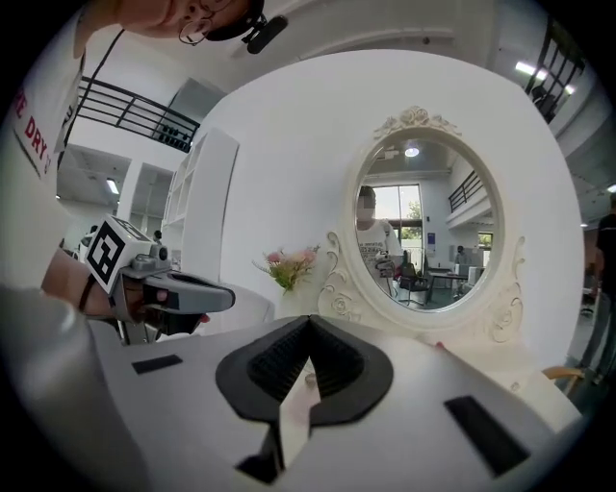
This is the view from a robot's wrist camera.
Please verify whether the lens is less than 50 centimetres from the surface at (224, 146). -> No
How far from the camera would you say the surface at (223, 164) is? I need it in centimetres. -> 86 centimetres
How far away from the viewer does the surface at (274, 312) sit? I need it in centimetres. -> 59 centimetres
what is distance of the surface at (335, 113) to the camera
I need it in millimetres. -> 512 millimetres
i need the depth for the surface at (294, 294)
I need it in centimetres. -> 47 centimetres
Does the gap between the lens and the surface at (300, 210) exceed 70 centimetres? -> No
